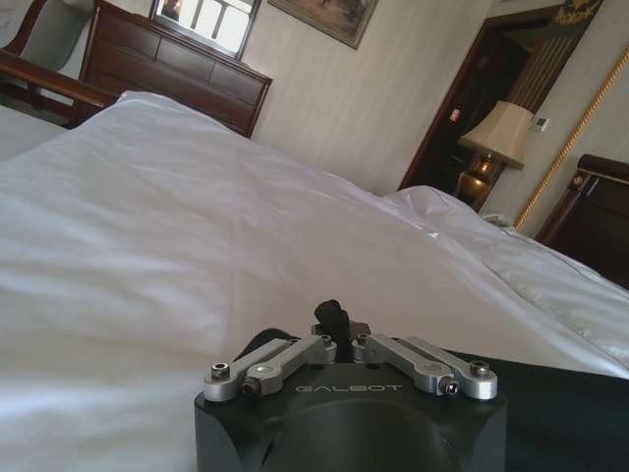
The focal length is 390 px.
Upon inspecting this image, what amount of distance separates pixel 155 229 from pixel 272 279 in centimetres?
14.0

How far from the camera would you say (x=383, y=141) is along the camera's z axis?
358.0cm

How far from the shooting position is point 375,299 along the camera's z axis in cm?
53.8

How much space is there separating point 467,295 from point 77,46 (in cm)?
311.1

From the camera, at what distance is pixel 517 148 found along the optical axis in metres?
2.315

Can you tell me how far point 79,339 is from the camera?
0.810ft

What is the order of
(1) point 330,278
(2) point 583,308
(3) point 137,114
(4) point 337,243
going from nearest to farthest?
(1) point 330,278 → (4) point 337,243 → (2) point 583,308 → (3) point 137,114

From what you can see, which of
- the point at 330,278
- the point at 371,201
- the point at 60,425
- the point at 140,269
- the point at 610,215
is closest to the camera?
the point at 60,425

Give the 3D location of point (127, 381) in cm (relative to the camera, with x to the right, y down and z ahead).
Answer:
(-11.2, 8.2, 22.8)

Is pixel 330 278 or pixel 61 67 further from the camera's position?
pixel 61 67

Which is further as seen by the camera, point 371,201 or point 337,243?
point 371,201

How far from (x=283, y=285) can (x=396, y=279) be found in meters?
0.268

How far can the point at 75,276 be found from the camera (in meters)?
0.305

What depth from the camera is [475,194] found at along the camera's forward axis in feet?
8.144

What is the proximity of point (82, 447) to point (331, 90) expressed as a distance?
3.422m

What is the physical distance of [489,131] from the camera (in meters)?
2.332

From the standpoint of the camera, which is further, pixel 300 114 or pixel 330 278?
pixel 300 114

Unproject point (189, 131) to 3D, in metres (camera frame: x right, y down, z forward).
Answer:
(-0.340, -0.296, 1.030)

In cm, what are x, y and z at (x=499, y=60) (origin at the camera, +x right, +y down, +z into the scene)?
(156.9, -155.9, 329.9)

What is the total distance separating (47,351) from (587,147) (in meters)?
2.567

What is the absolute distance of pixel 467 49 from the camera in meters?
3.417

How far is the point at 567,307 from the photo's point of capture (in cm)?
88.6

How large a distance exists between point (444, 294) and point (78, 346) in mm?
591
